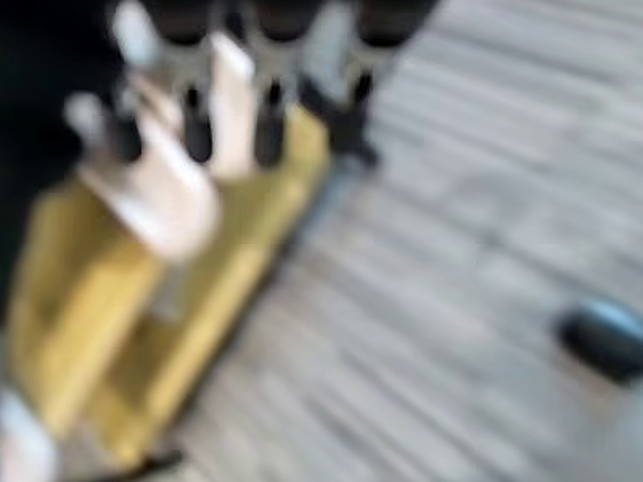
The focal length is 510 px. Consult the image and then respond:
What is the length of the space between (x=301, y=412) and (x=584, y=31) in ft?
1.96

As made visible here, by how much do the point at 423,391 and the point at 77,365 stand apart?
41.1 centimetres

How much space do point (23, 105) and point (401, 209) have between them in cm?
66.1

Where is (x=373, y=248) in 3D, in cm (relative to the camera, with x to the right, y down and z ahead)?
(7.0, 1.0, 71.3)

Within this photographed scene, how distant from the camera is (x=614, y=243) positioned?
608 millimetres

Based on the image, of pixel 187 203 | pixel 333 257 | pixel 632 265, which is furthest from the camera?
pixel 333 257

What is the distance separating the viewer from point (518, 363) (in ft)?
2.04

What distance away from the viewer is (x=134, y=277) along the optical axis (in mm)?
460

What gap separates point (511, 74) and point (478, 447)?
45.7 centimetres

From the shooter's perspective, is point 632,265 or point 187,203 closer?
point 187,203

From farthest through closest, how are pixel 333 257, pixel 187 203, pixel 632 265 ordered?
pixel 333 257 → pixel 632 265 → pixel 187 203

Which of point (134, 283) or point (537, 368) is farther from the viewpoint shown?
point (537, 368)

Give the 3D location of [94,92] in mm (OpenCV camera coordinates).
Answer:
(-32, -21, 69)

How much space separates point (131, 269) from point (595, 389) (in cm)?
50.3

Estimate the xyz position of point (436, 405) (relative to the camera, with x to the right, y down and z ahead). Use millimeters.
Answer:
(137, 201, 647)

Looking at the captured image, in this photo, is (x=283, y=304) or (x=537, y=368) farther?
(x=283, y=304)

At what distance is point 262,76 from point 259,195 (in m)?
0.54

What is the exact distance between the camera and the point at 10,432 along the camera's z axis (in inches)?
18.51

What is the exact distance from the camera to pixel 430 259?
68.1 cm

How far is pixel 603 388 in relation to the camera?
0.59 metres

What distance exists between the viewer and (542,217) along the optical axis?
25.18 inches

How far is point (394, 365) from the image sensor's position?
2.210ft

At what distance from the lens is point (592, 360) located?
57.9 cm
